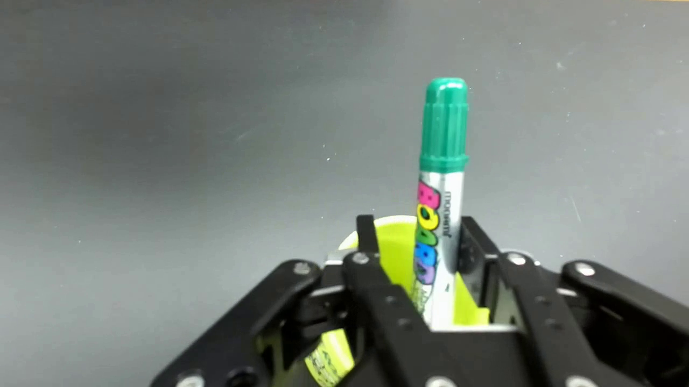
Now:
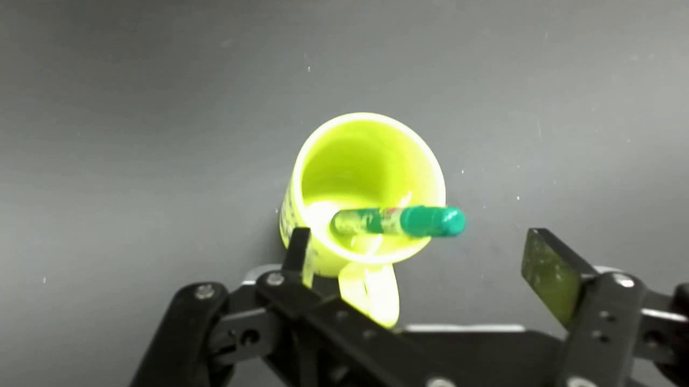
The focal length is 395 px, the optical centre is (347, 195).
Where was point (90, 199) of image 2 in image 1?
[87, 316]
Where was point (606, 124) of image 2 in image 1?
[649, 202]
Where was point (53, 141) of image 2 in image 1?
[52, 250]
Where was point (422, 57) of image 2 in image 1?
hidden
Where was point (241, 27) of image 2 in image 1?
[259, 119]
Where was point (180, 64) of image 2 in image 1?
[195, 160]
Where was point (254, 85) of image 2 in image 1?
[273, 177]
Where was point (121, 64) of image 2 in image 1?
[133, 163]
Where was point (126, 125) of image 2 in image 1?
[134, 228]
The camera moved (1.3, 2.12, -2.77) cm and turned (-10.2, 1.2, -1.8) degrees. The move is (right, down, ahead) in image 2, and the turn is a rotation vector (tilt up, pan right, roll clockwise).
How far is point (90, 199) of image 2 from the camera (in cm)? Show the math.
In image 1: (87, 316)
Lens distortion: small
Corrected for the turn = (87, 316) rotated by (10.2, -1.2, 1.8) degrees = (82, 235)
Disparity in y = 235 - 199 = 36 px
Pixels from centre = 235 - 195 = 40 px
Depth = (focal length * move down - pixels from centre * move ahead) / disparity = (395 * 2.12 - 40 * (-2.77)) / 36 = (837.4 - (-110.8)) / 36 = 948.2 / 36 = 26.3 cm
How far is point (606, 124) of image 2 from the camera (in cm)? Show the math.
In image 1: (649, 202)
Lens distortion: small
Corrected for the turn = (649, 202) rotated by (10.2, -1.2, 1.8) degrees = (640, 141)
Disparity in x = 640 - 606 = 34 px
Pixels from centre = 640 - 347 = 293 px
Depth = (focal length * move right - pixels from centre * move ahead) / disparity = (395 * 1.3 - 293 * (-2.77)) / 34 = (513.5 - (-811.61)) / 34 = 1325.11 / 34 = 39.0 cm
